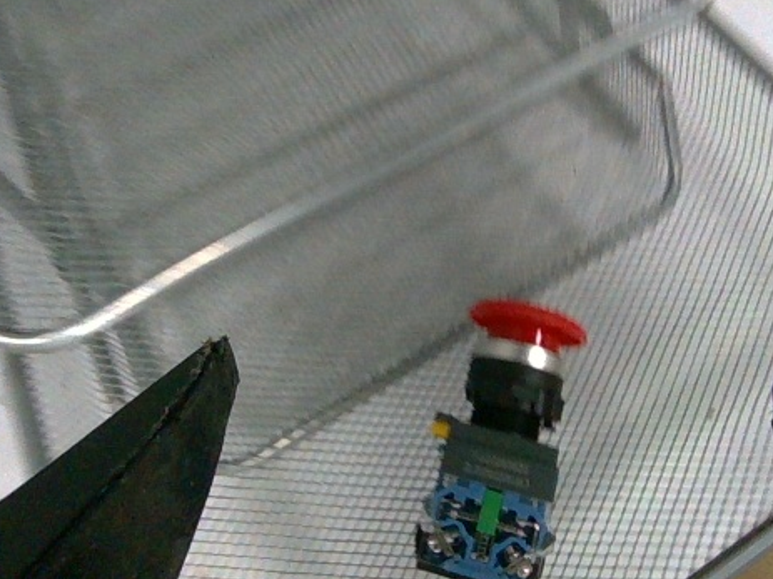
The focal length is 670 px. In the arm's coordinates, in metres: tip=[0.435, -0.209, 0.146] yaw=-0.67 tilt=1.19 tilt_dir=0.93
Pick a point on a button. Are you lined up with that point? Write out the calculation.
Button: at (508, 468)
Where the gripper would land if lowered vertically: (486, 533)
Offset right in the image ≈ 0.008 m
Offset up in the image ≈ 0.018 m
Image right, in the arm's axes = (cos(yaw), sin(yaw)) = (cos(-0.67), sin(-0.67)) = (0.784, -0.621)
Image up, in the arm's axes = (-sin(yaw), cos(yaw)) = (0.621, 0.784)
Move = offset right × image right + offset up × image up = 0.008 × (0.784, -0.621) + 0.018 × (0.621, 0.784) = (0.017, 0.009) m
Goal = tip + move = (0.435, -0.209) + (0.017, 0.009) = (0.452, -0.200) m
Length of the move = √(0.017² + 0.009²) = 0.019 m
Lined up (within 0.02 m)? 0.019 < 0.02, so yes
